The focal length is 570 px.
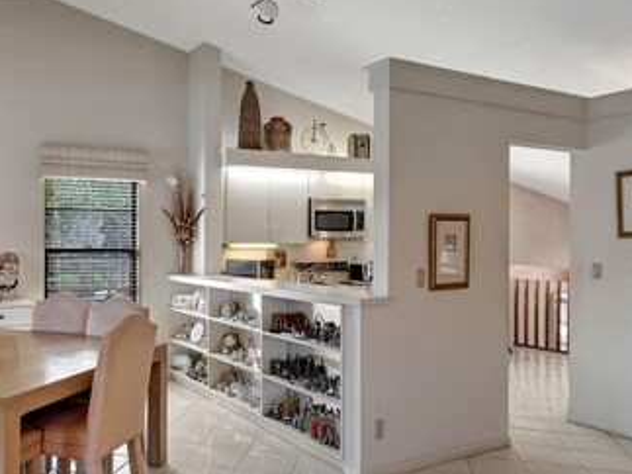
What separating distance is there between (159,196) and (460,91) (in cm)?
282

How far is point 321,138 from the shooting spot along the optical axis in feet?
20.6

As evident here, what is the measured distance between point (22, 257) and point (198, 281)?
1.49 m

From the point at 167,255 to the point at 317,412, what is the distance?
2281 millimetres

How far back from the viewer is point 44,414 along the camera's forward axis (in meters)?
2.58

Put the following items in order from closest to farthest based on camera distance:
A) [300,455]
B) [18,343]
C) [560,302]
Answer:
[18,343]
[300,455]
[560,302]

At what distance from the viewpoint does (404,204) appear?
3.31m

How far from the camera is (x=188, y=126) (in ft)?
17.6

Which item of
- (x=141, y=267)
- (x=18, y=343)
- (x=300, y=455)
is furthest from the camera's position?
(x=141, y=267)

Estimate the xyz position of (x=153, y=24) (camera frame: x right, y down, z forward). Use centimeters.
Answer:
(-144, -186, 489)

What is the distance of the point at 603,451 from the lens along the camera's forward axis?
381 cm

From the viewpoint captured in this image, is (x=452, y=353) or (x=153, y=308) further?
(x=153, y=308)

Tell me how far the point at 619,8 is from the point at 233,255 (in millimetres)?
3555

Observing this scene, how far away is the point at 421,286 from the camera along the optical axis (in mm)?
3401

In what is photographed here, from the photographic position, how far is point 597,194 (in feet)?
14.0

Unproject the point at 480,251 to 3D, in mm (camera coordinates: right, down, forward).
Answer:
(950, 93, 3673)

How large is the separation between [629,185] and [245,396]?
292 cm

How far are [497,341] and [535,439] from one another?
75cm

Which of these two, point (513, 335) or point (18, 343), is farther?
point (513, 335)

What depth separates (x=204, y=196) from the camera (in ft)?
16.7

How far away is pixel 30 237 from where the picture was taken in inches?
176

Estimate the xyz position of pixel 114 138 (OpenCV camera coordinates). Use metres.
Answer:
(-1.81, -0.89, 4.92)

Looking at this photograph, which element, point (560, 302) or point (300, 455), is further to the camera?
point (560, 302)
